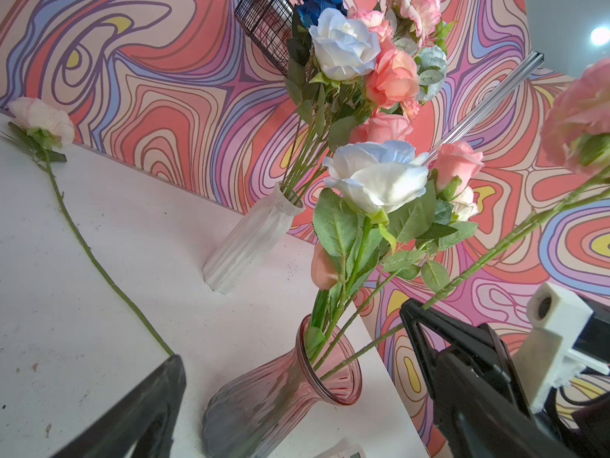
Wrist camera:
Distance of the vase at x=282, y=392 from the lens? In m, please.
about 0.303 m

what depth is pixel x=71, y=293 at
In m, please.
about 0.351 m

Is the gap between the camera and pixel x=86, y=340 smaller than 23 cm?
no

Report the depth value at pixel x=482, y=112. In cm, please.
about 87.0 cm

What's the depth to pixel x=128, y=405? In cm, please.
about 7.3 cm

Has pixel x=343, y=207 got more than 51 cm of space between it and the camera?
no

